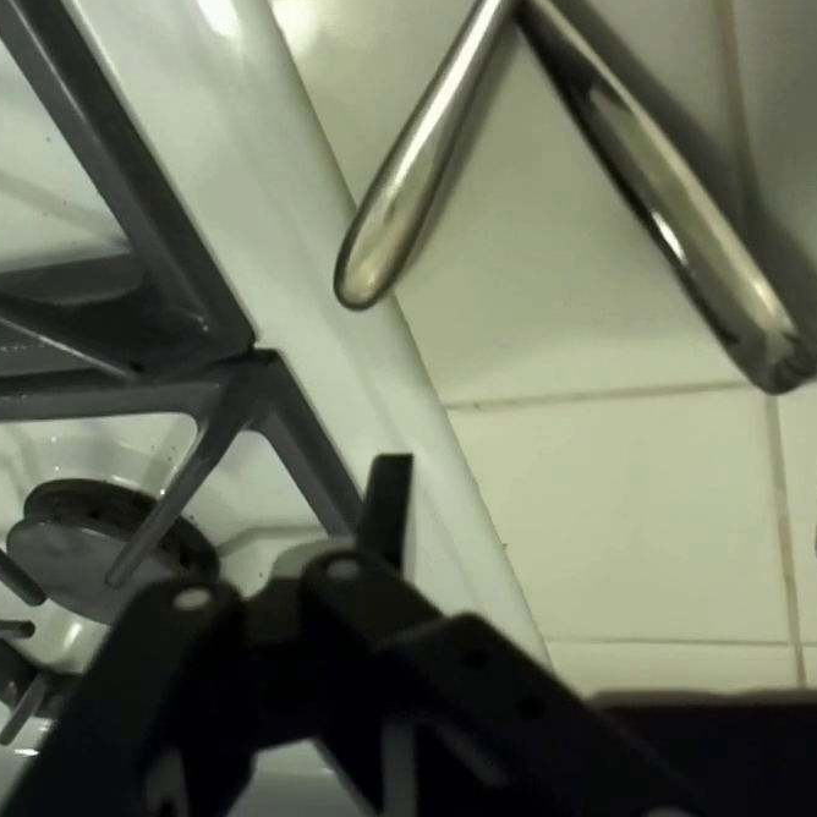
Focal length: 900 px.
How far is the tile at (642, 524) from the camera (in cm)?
26.5
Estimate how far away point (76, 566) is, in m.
0.353
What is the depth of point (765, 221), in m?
0.184
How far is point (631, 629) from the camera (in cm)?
29.8
